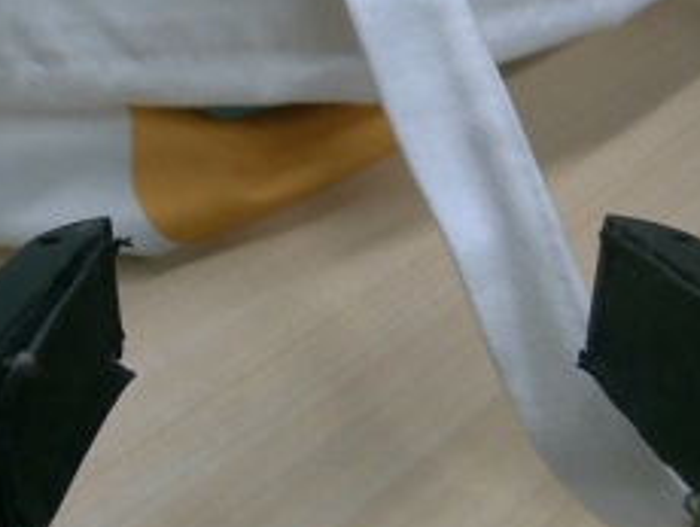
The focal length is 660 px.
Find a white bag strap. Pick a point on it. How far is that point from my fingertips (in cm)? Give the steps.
Where the fingertips would meet: at (360, 251), depth ≈ 11.4 cm
White bag strap: at (439, 86), depth ≈ 12.9 cm
Ahead = object depth - fingertip depth = 12.9 - 11.4 = 1.5 cm
Right of the fingertips ≈ 1.7 cm
Down from the fingertips ≈ -3.1 cm
Total distance = √(ahead² + right² + down²) = √(1.5² + 1.7² + (-3.1)²) = 3.8 cm
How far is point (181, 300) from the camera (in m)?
0.180
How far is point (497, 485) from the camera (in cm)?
15.9
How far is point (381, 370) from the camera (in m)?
0.173
